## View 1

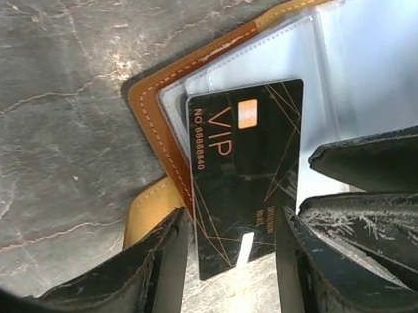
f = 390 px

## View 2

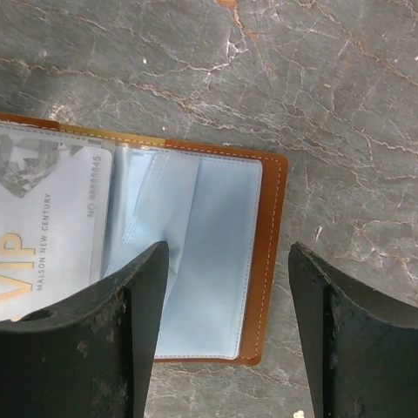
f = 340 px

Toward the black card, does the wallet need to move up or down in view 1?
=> Down.
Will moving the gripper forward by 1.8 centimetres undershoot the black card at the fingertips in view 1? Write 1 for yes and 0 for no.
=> 1
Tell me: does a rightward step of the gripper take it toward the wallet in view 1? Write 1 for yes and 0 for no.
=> 1
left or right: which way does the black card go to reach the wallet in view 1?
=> Right.
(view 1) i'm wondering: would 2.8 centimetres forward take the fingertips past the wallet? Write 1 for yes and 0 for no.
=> 0
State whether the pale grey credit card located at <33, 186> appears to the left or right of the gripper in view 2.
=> Left.
